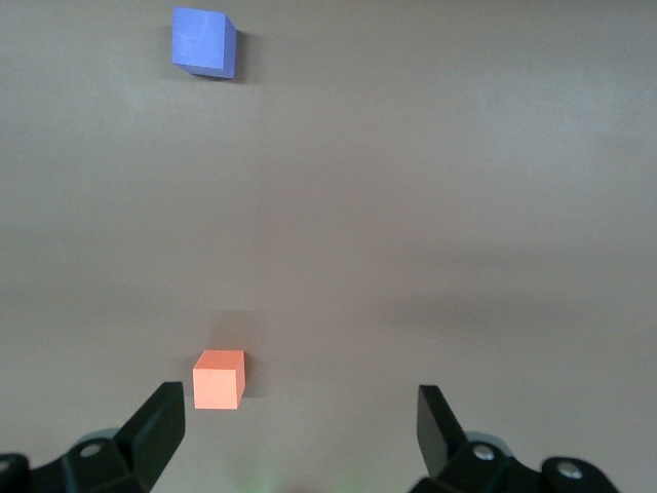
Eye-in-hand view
Measured sideways from the fingers, the position of the orange block at pixel (219, 378) is 142 millimeters left.
Right now, the purple block at pixel (204, 41) is 439 millimeters from the gripper tips.
